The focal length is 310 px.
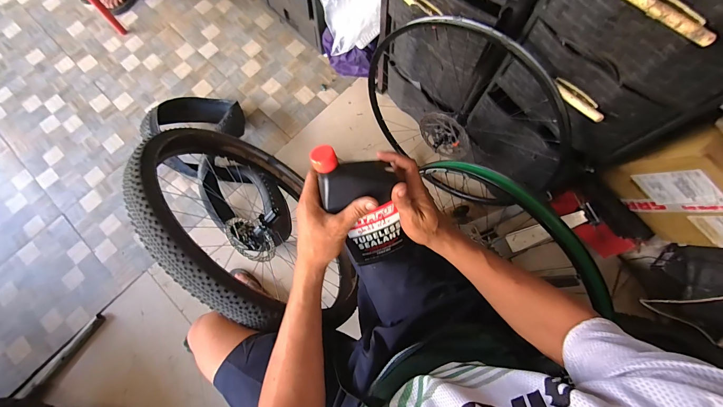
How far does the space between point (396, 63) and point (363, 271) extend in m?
0.75

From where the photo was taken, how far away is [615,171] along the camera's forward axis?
0.78 m

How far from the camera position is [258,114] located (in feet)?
4.12

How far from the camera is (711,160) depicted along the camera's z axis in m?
0.59

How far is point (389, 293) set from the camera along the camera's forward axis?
57.2 centimetres

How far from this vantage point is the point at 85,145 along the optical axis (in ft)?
4.10

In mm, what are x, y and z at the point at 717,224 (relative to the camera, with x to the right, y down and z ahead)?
(767, 45, 674)

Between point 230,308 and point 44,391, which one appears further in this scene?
point 44,391

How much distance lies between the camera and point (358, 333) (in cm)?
65.9

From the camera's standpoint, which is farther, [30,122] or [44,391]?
[30,122]

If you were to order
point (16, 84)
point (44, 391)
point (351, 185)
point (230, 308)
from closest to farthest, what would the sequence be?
point (351, 185) < point (230, 308) < point (44, 391) < point (16, 84)

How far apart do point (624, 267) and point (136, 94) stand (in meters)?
1.97

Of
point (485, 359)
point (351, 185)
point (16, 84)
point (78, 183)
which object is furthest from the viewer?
point (16, 84)

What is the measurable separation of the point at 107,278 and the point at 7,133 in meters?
0.76

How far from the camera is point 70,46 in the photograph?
1370mm

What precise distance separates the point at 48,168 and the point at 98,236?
377 mm

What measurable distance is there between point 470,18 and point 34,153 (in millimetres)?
1629

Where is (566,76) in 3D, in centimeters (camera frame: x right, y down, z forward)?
(40.3, -24.9, 61.6)

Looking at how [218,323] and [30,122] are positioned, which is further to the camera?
[30,122]

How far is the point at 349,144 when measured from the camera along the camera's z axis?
1.21 metres

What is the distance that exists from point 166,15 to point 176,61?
0.26 meters

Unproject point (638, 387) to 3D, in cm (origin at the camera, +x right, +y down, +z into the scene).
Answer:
(20.4, 13.5, 23.0)

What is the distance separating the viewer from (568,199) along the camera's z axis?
36.41 inches
